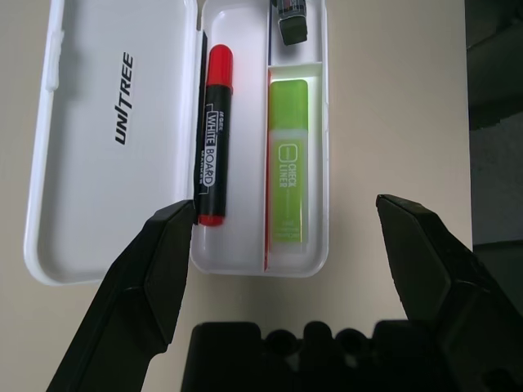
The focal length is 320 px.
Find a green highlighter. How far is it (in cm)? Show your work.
Pixel: (289, 94)
Edge pixels: (288, 81), (288, 252)
Size in the image = 252 - 81 = 171 px
True size ≈ 11.2 cm
Depth = focal length · true size / size in the image = 320 · 11.2 / 171 = 21.0 cm
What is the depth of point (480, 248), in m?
0.360
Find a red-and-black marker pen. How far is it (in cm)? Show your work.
Pixel: (213, 161)
Edge pixels: (210, 226), (220, 45)
Size in the image = √((220 - 210)² + (226 - 45)²) = 181 px
True size ≈ 12.5 cm
Depth = focal length · true size / size in the image = 320 · 12.5 / 181 = 22.1 cm
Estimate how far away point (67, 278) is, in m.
0.146
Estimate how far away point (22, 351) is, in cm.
22.1
